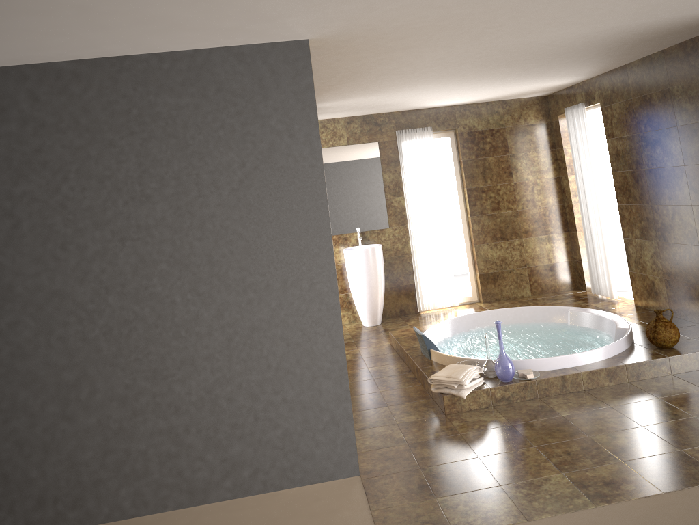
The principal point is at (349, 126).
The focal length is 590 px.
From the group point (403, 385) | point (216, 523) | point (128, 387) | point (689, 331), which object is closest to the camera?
point (216, 523)

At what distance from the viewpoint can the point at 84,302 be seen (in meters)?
3.23

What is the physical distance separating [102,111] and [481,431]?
298cm

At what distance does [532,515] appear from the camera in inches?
106

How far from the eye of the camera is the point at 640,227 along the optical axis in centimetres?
605

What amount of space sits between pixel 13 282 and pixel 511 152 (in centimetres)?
592

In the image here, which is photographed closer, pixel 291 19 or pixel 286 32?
pixel 291 19

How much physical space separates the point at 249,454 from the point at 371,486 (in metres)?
0.68

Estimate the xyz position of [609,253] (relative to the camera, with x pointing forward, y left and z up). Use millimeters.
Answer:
(7250, -3201, -1563)

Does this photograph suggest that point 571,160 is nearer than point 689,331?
No

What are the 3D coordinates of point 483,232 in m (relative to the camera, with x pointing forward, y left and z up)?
(7.43, -1.69, -1.34)

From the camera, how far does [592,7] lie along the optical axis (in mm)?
3648

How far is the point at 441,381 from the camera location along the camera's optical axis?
4045 millimetres

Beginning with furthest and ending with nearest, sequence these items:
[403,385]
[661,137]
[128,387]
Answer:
[661,137]
[403,385]
[128,387]

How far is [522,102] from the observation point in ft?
25.3

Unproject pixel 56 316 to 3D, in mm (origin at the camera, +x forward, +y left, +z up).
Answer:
(3203, 1588, -1031)

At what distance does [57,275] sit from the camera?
323 cm

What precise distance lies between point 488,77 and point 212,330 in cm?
364

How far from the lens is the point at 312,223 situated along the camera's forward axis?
3425 mm

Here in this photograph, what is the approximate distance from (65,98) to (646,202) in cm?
533

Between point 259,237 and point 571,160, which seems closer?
point 259,237

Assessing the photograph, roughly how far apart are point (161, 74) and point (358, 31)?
118 cm

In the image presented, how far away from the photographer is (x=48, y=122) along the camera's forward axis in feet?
10.9
